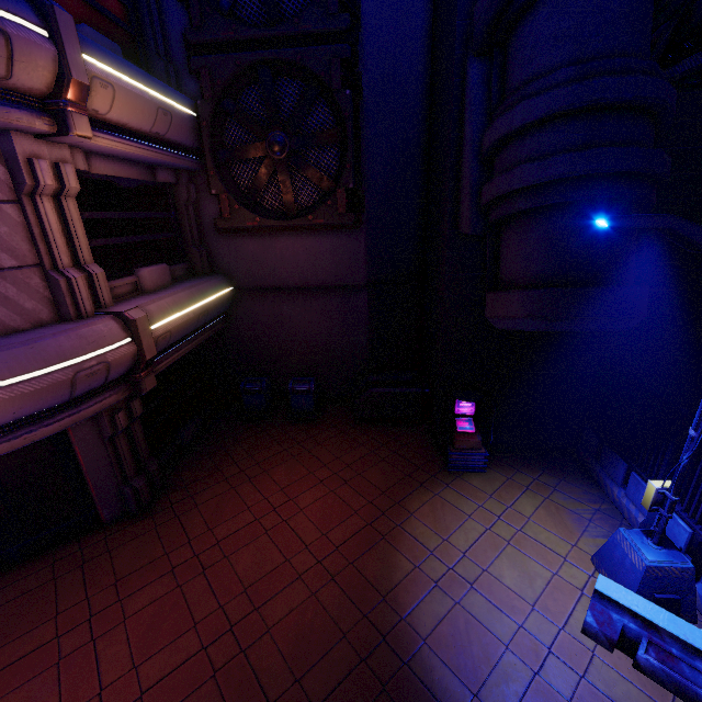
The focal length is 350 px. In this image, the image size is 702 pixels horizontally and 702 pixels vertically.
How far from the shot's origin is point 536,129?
571cm

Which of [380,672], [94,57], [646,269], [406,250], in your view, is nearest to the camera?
[380,672]

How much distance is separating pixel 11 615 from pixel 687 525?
11846mm

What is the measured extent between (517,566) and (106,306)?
941cm

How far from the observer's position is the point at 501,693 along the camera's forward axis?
4.87 m

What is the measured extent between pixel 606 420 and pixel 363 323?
23.1ft

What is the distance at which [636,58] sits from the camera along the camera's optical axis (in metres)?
5.12

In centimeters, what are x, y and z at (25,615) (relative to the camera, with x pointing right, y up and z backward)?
(-563, -459, -608)

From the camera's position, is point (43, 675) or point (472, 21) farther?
point (472, 21)

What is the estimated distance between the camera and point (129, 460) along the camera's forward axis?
7867 mm

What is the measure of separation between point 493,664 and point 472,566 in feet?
5.09

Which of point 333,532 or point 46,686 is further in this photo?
point 333,532

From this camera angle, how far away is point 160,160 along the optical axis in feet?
27.8

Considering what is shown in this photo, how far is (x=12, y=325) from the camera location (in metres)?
5.77

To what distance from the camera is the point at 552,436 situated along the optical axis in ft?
31.2

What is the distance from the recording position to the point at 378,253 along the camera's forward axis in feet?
36.9

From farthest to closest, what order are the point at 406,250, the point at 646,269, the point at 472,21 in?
1. the point at 406,250
2. the point at 646,269
3. the point at 472,21

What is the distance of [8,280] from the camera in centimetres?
566

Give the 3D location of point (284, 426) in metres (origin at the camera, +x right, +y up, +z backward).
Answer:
(-2.14, -2.42, -11.30)

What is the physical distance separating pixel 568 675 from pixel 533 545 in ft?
7.08

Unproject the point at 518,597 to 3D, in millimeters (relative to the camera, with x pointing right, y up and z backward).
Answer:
(2893, -4259, -6070)

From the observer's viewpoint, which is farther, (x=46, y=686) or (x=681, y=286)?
(x=681, y=286)

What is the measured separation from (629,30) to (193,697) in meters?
11.6
